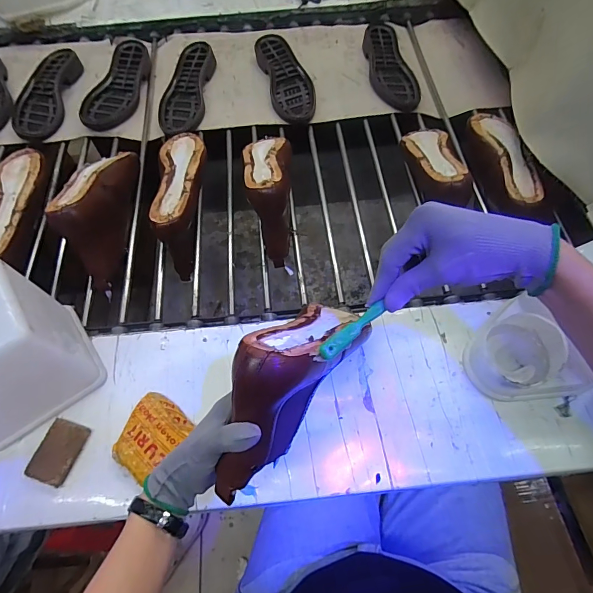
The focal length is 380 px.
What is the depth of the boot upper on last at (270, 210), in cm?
64.8
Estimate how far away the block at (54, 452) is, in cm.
46.9
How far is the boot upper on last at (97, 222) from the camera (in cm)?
64.2
